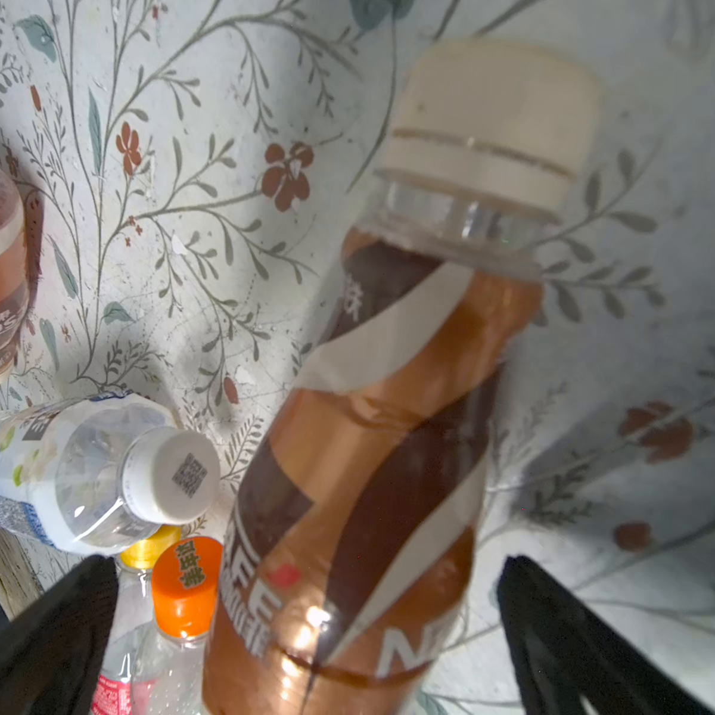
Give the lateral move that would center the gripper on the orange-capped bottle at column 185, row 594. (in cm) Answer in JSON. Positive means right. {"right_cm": -4.3}
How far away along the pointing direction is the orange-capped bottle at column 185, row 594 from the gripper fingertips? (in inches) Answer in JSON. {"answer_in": 1.2}
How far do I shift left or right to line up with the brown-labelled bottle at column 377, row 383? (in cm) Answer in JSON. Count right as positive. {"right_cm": 1.3}
